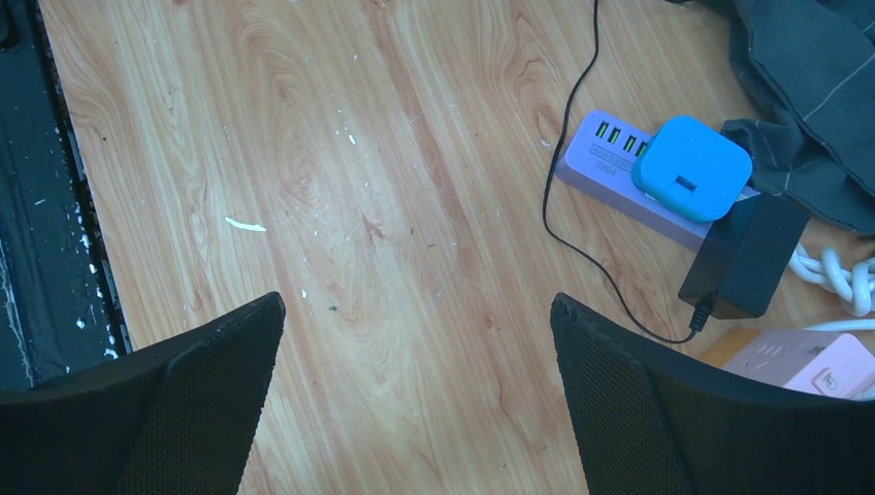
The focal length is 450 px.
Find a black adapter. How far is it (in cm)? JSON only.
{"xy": [751, 239], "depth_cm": 25.9}
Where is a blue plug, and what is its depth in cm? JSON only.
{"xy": [693, 167], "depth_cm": 29.2}
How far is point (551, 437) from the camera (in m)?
0.318
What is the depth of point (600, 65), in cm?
35.4
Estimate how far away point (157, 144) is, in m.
0.356
